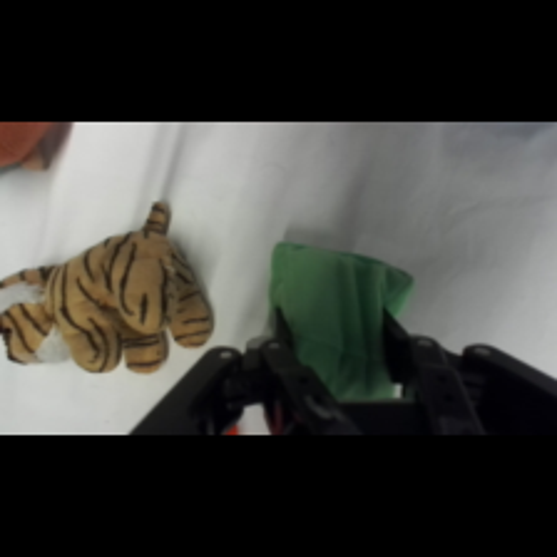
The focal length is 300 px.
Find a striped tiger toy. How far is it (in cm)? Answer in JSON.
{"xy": [123, 294], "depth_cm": 15.6}
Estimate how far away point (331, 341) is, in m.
0.140
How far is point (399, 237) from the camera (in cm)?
21.3
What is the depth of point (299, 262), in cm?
15.5
